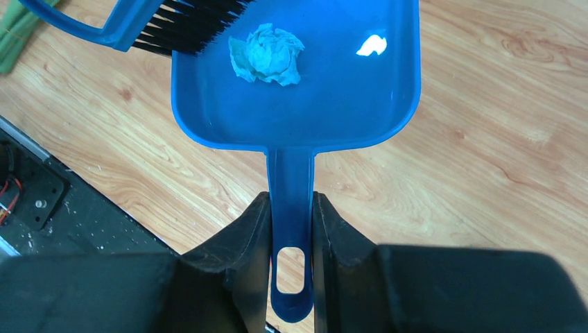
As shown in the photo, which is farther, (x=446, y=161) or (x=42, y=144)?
(x=42, y=144)

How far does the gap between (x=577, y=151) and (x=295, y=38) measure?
0.28m

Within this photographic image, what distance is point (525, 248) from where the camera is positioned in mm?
266

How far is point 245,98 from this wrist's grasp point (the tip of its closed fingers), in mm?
54

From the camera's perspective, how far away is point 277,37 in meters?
0.14

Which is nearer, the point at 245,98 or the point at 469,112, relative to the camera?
the point at 245,98

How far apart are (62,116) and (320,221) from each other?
0.41m

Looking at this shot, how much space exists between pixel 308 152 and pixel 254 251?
0.188 ft

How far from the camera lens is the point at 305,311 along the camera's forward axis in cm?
12.8

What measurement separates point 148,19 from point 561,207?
348 millimetres

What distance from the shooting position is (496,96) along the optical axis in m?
0.28

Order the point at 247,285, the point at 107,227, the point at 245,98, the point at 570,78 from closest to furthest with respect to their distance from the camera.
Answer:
the point at 247,285, the point at 245,98, the point at 570,78, the point at 107,227

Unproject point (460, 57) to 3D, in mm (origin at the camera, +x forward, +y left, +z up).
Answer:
(289, -166, 105)

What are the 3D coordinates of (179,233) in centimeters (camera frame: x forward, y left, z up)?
(33.1, 12.5, -7.7)

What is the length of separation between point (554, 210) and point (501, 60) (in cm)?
14.6

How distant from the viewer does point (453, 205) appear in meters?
0.28

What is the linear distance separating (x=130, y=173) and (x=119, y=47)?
249 millimetres

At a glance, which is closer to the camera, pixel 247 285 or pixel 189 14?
pixel 247 285

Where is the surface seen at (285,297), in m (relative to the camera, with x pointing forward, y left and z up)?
(0.132, 0.003, -0.059)

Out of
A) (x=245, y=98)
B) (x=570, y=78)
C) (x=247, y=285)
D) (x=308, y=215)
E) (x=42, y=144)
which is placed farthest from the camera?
(x=42, y=144)

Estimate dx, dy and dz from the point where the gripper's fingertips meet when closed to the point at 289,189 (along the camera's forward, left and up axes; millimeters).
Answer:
(-19, -5, 7)

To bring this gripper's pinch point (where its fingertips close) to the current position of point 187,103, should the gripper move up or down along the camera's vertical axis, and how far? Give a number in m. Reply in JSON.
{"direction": "up", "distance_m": 0.048}

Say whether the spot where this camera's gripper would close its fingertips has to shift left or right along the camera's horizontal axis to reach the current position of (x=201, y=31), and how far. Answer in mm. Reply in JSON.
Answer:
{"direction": "left", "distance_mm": 38}

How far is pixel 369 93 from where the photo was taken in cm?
14.7

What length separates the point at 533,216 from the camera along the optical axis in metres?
0.27

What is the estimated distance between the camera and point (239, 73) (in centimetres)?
14.8

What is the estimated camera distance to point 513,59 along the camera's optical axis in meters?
0.28
